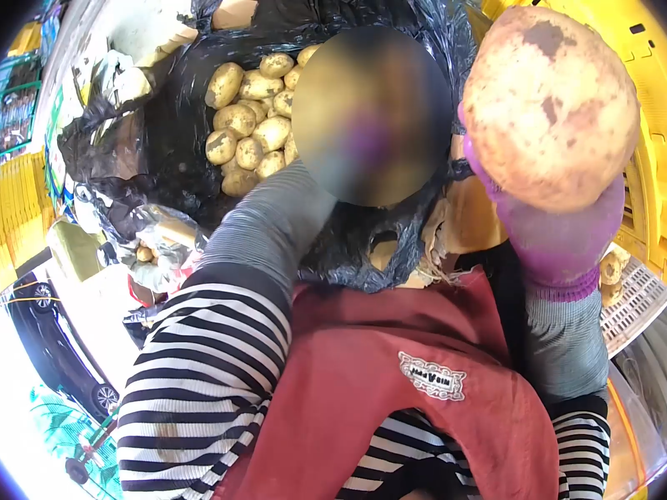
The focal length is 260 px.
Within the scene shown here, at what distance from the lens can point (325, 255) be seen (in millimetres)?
346

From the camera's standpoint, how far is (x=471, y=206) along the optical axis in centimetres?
23.7

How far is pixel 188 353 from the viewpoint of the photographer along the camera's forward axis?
0.13 meters

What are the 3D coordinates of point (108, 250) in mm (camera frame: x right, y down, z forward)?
(-897, -3, 726)

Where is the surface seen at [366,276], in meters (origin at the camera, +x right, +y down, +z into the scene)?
(0.041, 0.032, 0.311)

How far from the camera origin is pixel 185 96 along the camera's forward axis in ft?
1.24

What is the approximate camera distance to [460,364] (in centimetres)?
18.2

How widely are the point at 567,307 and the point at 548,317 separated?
0.071 feet

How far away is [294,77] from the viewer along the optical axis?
46.9cm

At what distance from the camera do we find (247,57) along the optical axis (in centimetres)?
40.3

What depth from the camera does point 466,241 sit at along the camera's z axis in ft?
0.84

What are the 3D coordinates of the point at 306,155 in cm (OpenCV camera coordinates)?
(-5.7, -19.3, 49.9)

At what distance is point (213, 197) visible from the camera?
1.497 feet

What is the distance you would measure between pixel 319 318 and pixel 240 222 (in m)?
0.19

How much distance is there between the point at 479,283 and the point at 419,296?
0.09 meters
